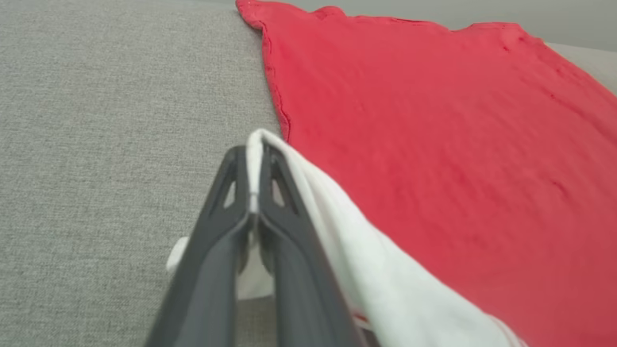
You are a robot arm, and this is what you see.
### Can you estimate how far pixel column 531, row 59 is from pixel column 284, row 237? Use centimeters.
44.2

### Is the separation between pixel column 284, row 237 and the camera under 10cm? Return a boolean.
true

### What distance is there between pixel column 179, row 75 and pixel column 9, row 315? Use centimeters.
18.3

### For this image, determine the depth of pixel column 531, row 59. Use centimeters.
42.9

### From this vantage point, how far off is pixel column 577, row 301? Use centimeters.
22.9

### Report the depth value at pixel column 397, row 152. Use centimeters.
26.8

### Looking at this photo, is pixel column 9, row 315 or pixel column 1, row 32 farther from where the picture was taken?
pixel column 1, row 32

### Next, the distance between pixel column 577, row 301 and pixel column 397, row 152. Use centimeters.
12.0

